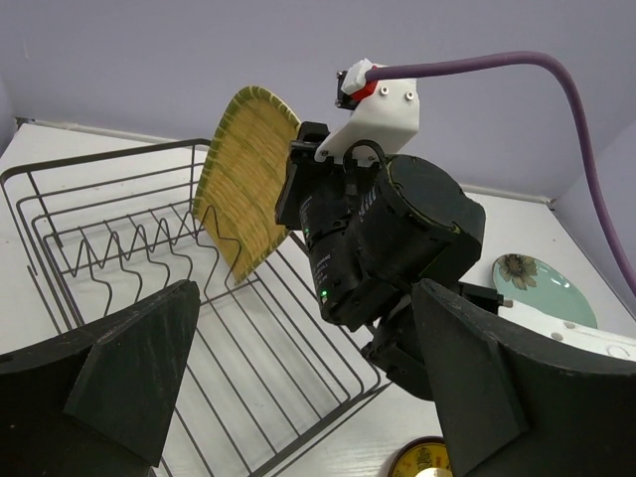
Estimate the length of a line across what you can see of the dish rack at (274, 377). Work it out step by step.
Actual size: about 41.4 cm
Edges: (84, 156), (298, 458)
Size in pixels = sqrt((298 - 84)^2 + (458 - 156)^2) = 370 px
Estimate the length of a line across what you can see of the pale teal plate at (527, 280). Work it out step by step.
Actual size: about 19.0 cm
Edges: (493, 268), (589, 304)
Size in pixels = sqrt((589 - 493)^2 + (304 - 268)^2) = 103 px
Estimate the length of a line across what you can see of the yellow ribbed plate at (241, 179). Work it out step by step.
Actual size: about 22.0 cm
Edges: (234, 276), (255, 86)
Size in pixels = sqrt((255 - 234)^2 + (276 - 86)^2) = 191 px
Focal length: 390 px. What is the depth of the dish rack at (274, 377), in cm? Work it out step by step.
Depth = focal length * actual size / size in pixels = 390 * 41.4 / 370 = 43.6 cm
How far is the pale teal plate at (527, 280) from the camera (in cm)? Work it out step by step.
Depth = focal length * actual size / size in pixels = 390 * 19.0 / 103 = 71.9 cm
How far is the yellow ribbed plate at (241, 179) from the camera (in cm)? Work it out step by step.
Depth = focal length * actual size / size in pixels = 390 * 22.0 / 191 = 44.9 cm
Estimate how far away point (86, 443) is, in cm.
7.9
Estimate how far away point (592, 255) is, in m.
0.88
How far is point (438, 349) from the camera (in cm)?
12.1
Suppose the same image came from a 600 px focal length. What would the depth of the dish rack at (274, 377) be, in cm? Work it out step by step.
Depth = focal length * actual size / size in pixels = 600 * 41.4 / 370 = 67.1 cm
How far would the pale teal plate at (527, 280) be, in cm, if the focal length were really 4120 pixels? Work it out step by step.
Depth = focal length * actual size / size in pixels = 4120 * 19.0 / 103 = 760.0 cm
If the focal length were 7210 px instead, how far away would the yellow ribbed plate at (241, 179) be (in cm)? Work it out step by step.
Depth = focal length * actual size / size in pixels = 7210 * 22.0 / 191 = 830.5 cm
